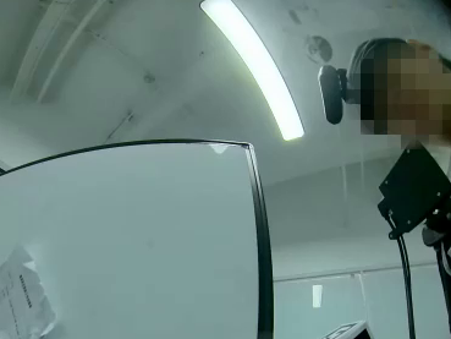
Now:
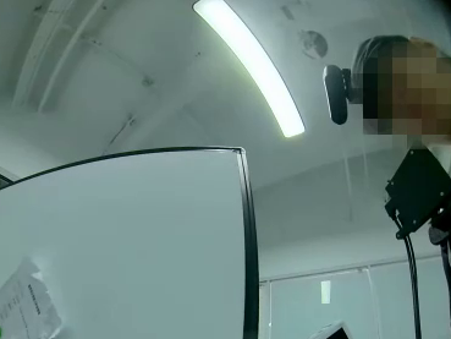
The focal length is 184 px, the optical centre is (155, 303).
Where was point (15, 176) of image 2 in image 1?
[10, 166]
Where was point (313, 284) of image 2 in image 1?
[305, 288]
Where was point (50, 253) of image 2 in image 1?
[45, 243]
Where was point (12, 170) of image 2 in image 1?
[7, 161]
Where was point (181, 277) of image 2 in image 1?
[187, 270]
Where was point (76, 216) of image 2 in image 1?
[74, 204]
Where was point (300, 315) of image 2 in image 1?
[294, 317]
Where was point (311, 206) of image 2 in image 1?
[308, 209]
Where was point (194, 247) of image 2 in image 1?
[202, 240]
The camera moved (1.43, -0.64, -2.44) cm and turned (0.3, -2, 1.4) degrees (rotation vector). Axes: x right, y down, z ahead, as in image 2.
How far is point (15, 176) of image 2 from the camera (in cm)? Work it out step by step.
In image 1: (10, 166)
Lens distortion: too large to triangulate
Depth by eye ≈ 118.6 cm
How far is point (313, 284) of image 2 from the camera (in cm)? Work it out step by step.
In image 1: (305, 288)
Lens distortion: too large to triangulate
Depth by eye ≈ 155.6 cm
